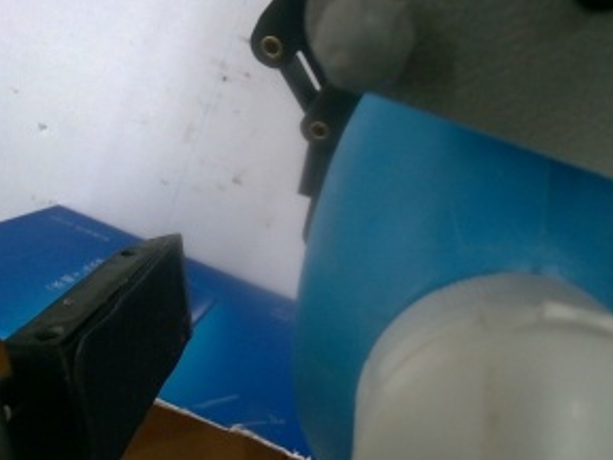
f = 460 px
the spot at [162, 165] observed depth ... 37.1 centimetres
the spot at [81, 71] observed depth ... 35.9 centimetres
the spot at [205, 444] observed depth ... 34.4 centimetres
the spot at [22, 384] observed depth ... 7.5 centimetres
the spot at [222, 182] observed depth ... 36.9 centimetres
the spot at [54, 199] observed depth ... 39.0 centimetres
